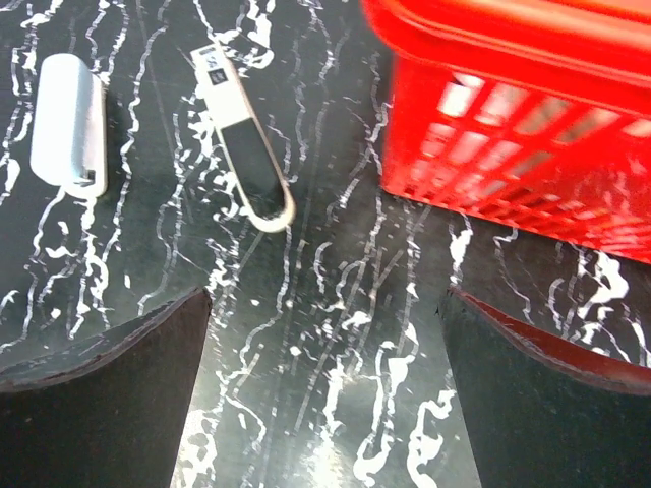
**For this image, determine the depth of point (217, 326). Give it in cm. Leave out the unit.**
30.9

**What's the distance to point (220, 376) from the camera position in cm? Leave out the unit.**
30.4

**What's the z-distance of point (19, 301) from the camera in cm? Leave out the unit.**
30.8

